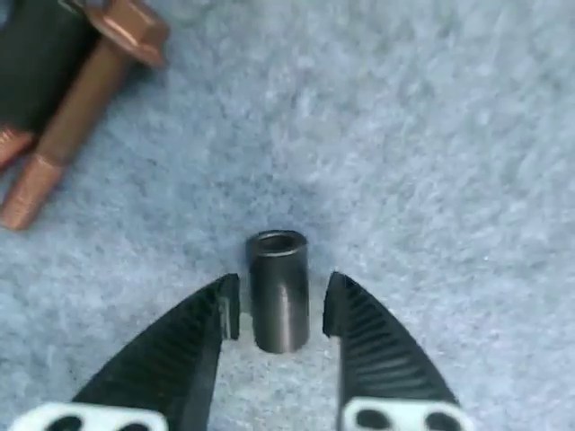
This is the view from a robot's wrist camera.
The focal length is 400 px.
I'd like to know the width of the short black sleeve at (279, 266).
17 millimetres.
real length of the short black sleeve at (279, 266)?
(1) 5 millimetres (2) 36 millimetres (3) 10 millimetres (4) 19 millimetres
2
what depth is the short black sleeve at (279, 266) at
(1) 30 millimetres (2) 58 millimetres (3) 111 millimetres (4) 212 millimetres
3
